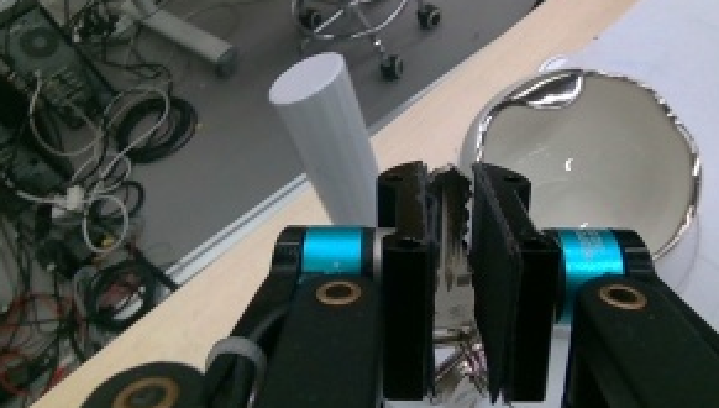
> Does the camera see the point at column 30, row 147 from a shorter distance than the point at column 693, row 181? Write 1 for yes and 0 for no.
0
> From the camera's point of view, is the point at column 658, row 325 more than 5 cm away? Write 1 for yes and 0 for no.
1
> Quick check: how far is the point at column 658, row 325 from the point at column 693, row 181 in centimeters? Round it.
Somewhere around 27 cm.
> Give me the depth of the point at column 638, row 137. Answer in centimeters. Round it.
31 cm or so.
